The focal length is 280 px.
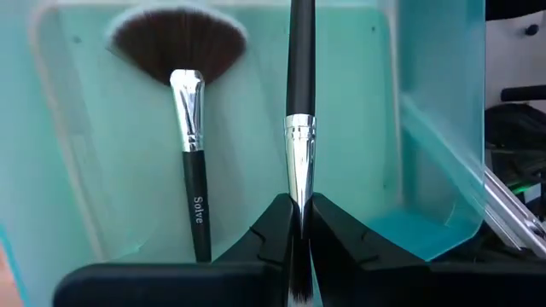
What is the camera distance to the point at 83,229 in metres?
0.148

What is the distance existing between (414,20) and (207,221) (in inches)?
7.98

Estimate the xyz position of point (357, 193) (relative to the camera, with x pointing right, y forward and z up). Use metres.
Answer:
(0.067, 0.225, -0.030)

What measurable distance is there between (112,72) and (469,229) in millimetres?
249

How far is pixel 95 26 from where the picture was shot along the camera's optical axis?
0.138 metres

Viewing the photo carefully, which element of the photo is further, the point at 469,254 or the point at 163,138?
the point at 469,254

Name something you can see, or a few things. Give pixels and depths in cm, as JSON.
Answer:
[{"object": "thin black paintbrush", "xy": [299, 128], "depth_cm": 10.0}, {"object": "fan brush", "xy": [185, 101], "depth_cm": 15.4}]

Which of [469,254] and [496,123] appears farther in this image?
[496,123]

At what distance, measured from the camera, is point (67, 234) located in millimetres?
147

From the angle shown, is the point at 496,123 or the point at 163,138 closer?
the point at 163,138

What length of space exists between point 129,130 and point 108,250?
0.221 ft

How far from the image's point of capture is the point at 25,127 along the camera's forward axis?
13.3cm

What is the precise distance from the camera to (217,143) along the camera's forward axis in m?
0.172

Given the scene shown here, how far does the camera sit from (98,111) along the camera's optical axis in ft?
0.466

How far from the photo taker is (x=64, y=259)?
14.8 cm

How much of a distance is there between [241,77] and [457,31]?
0.469 feet

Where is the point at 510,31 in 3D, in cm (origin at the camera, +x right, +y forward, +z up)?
(144.8, 168.4, 76.4)

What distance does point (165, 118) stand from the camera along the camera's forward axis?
6.17 inches
